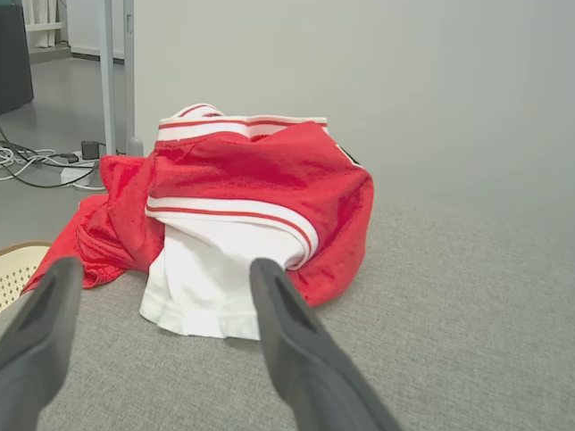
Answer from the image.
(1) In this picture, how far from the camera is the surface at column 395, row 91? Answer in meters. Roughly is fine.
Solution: Roughly 0.82 meters
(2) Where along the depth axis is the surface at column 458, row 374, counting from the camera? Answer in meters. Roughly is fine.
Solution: Roughly 0.29 meters
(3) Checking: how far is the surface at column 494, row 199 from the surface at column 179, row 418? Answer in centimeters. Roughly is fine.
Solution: Roughly 73 centimeters
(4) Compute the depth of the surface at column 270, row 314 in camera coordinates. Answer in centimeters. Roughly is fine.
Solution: Roughly 9 centimeters
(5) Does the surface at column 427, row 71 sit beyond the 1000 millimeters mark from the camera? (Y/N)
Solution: N
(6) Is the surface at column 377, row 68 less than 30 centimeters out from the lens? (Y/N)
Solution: N
